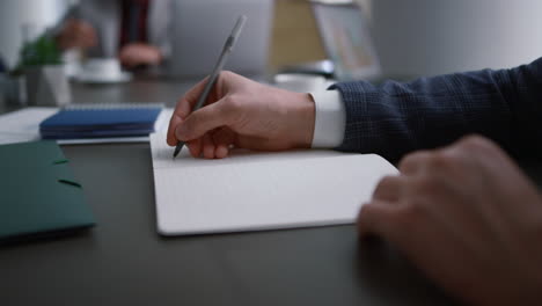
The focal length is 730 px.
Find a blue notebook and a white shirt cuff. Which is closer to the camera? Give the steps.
Blue notebook: pixel (100, 122), depth ~ 86.8 cm
White shirt cuff: pixel (328, 119), depth ~ 77.1 cm
Compare the depths: 77.1 < 86.8
Answer: white shirt cuff
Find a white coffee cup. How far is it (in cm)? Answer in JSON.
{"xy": [300, 82], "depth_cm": 107.5}
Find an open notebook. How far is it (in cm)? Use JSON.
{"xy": [259, 189], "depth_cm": 64.1}
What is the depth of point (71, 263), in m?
0.552
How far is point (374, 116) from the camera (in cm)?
77.1
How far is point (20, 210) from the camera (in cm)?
59.0
